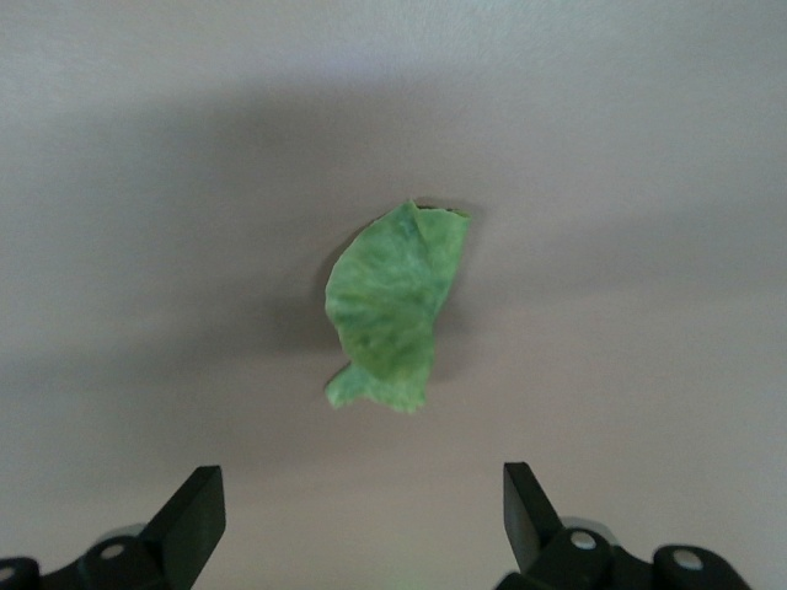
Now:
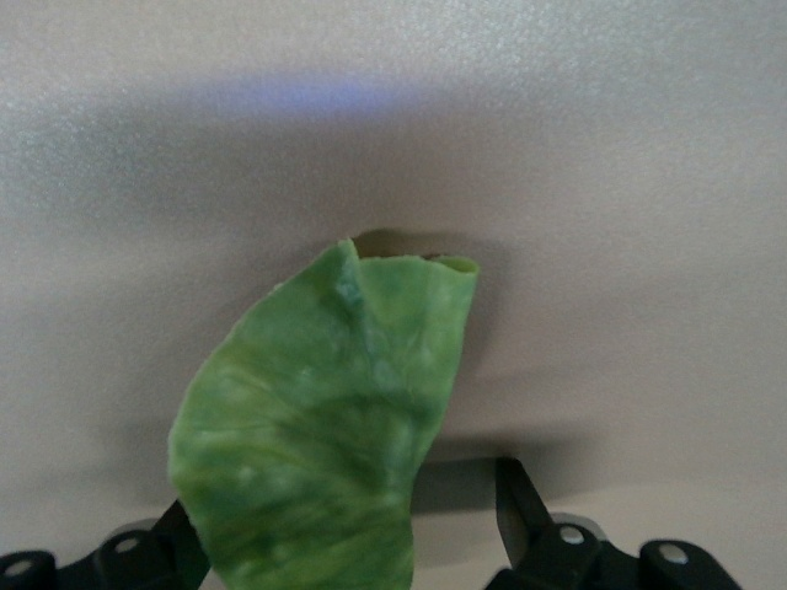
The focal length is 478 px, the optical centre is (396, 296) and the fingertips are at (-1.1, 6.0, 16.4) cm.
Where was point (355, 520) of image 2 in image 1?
[406, 332]
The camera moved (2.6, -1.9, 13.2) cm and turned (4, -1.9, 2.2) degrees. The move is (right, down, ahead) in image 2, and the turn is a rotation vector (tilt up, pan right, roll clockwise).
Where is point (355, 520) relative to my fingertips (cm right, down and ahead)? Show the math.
In image 1: (406, 332)
Lens distortion: small
With the camera's turn undone = (406, 332) rotated by (-4, 1.9, -2.2) degrees = (424, 365)
Parallax in y = 365 - 520 = -155 px
Pixels from centre = 365 - 296 = 69 px
Depth = (focal length * move down - pixels from centre * move ahead) / parallax = (478 * (-1.9) - 69 * 13.2) / (-155) = (-908.2 - 910.8) / (-155) = -1819 / (-155) = 11.7 cm
Right of the camera = (x - centre x) * depth / focal length = (355 - 396) * 11.7 / 478 = -1.0 cm
Down from the camera = (y - centre y) * depth / focal length = (520 - 296) * 11.7 / 478 = 5.5 cm
From the fingertips = (right, down, depth) - fingertips = (-1.0, 5.5, 11.7) - (-1.1, 6.0, 16.4) = (0.1, -0.5, -4.7) cm
If I closed now, would that point be between the fingertips? maybe
